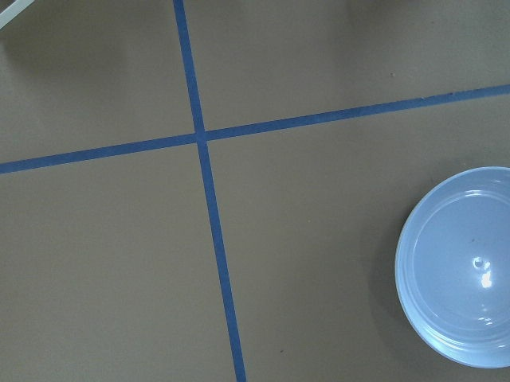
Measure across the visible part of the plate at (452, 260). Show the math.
Physical size ≈ 18.2 cm
Opposite edges: (452, 177), (452, 359)
Size in pixels = 359 − 177 = 182 px
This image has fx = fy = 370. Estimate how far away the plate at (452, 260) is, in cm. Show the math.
Depth = focal length × physical size ÷ size in pixels = 370 × 18.2 ÷ 182 = 37.0 cm
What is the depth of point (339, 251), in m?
0.382
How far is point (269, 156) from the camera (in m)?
0.377
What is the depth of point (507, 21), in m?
0.391
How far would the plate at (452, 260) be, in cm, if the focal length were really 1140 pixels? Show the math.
Depth = focal length × physical size ÷ size in pixels = 1140 × 18.2 ÷ 182 = 114.0 cm
